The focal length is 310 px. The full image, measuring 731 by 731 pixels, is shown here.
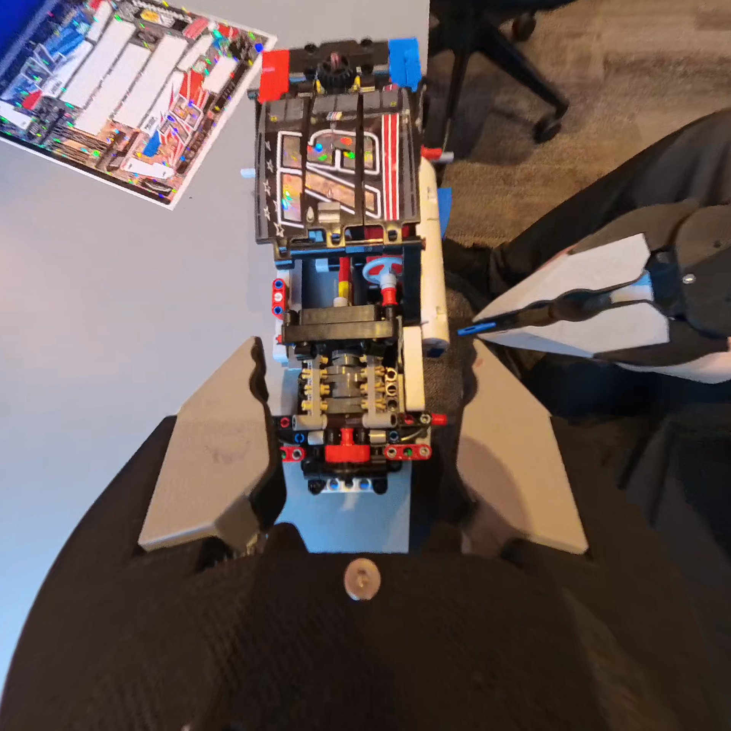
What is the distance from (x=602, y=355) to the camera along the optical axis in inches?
6.89

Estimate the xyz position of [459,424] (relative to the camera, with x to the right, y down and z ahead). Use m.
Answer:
(0.026, 0.016, 0.085)

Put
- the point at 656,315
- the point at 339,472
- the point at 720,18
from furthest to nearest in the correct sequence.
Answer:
the point at 720,18
the point at 656,315
the point at 339,472

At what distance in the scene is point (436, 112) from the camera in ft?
3.268

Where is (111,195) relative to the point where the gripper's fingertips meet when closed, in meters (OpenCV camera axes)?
(-0.183, -0.108, 0.069)

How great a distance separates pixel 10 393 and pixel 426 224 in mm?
281

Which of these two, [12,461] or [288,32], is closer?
[12,461]

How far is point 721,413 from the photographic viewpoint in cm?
26.1

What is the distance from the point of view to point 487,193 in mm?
943

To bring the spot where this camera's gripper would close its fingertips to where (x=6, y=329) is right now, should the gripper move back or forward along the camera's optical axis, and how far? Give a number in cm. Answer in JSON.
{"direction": "forward", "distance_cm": 5.6}

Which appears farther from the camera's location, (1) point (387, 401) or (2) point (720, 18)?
(2) point (720, 18)

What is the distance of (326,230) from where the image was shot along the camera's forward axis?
5.19 inches

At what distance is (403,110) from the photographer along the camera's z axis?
141 mm

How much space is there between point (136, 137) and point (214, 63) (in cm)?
8.3

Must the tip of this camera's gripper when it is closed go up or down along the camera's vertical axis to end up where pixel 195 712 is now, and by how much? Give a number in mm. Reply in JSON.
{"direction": "down", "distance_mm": 58}

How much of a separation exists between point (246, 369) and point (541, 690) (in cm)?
10.1

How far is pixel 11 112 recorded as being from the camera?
0.782ft

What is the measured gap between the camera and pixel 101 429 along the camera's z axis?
193 mm

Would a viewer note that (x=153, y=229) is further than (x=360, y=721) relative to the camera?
Yes

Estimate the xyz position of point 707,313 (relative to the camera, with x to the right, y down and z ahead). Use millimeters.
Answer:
(186, -28, 167)

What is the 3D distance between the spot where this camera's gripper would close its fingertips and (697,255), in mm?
187

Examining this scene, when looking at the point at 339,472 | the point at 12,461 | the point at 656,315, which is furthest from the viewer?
the point at 12,461

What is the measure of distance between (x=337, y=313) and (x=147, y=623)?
0.118m

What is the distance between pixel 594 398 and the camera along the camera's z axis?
0.364 metres

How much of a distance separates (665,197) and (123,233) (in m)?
0.470

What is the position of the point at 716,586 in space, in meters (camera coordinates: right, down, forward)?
(0.271, 0.171, 0.237)

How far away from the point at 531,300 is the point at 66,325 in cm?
29.9
